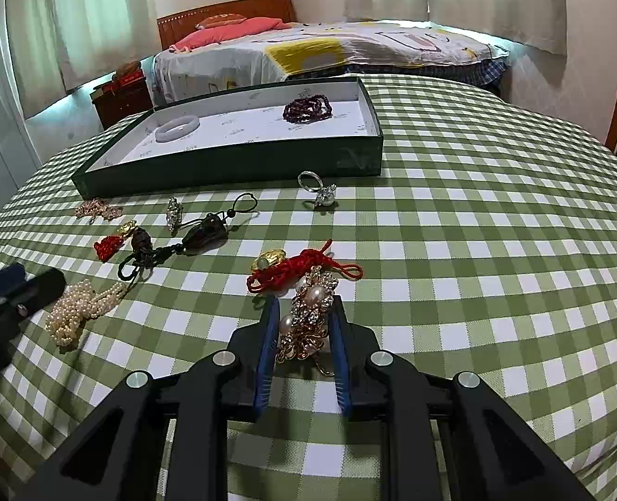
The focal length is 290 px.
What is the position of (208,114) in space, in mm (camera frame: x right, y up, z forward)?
(-153, 206, 381)

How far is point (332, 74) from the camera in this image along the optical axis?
2.105ft

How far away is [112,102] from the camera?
1.555m

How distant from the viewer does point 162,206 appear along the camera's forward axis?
0.738ft

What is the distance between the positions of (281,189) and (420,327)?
0.146m

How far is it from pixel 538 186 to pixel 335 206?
7.73 inches

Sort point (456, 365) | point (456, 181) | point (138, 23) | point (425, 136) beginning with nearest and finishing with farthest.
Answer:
point (456, 365)
point (456, 181)
point (425, 136)
point (138, 23)

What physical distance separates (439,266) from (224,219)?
140 mm

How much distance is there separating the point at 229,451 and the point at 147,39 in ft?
8.794

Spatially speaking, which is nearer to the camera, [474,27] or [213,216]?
[213,216]

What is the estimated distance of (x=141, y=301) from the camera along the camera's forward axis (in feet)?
0.503

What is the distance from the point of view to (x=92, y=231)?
0.215 meters

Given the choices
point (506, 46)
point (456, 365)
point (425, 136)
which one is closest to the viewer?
point (456, 365)

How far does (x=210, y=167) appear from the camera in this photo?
8.72 inches

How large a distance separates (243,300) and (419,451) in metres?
0.120

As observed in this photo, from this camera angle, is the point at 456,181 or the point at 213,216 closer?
the point at 213,216

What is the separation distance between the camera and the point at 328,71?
2.074 feet

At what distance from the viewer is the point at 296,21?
2238 millimetres

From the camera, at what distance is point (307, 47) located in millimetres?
573

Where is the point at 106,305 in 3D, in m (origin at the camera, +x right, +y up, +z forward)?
(-0.131, -0.038, 0.151)

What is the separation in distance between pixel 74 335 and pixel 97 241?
103 mm

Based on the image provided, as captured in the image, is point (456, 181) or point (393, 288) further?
point (456, 181)

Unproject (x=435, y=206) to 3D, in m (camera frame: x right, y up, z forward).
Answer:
(0.091, 0.030, 0.189)
